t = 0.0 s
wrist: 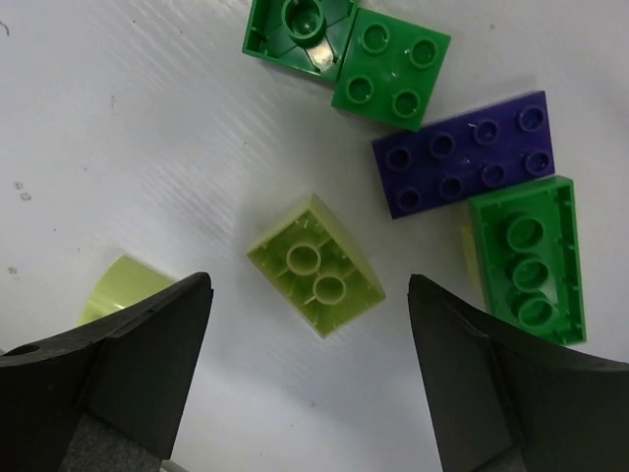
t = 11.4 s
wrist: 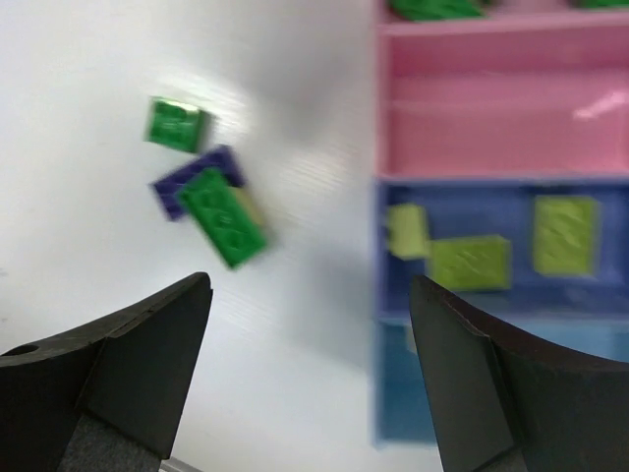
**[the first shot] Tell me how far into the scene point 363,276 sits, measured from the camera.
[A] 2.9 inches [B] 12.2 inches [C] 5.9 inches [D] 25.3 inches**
[C] 5.9 inches

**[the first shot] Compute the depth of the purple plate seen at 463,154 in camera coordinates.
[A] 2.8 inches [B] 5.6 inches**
[B] 5.6 inches

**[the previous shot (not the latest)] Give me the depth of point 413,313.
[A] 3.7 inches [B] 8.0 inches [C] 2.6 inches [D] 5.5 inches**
[D] 5.5 inches

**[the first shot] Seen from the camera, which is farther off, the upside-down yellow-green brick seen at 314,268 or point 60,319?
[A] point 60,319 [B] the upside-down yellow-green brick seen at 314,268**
[A] point 60,319

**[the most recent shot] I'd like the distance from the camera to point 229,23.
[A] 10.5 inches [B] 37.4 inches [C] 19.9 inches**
[A] 10.5 inches

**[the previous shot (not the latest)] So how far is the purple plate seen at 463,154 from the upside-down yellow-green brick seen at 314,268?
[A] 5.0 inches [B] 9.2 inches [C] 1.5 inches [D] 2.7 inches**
[D] 2.7 inches

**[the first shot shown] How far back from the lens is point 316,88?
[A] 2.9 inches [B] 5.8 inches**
[B] 5.8 inches

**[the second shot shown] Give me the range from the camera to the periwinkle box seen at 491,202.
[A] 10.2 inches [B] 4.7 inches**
[A] 10.2 inches

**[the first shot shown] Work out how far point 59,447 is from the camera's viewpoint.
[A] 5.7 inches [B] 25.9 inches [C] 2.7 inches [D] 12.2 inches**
[C] 2.7 inches

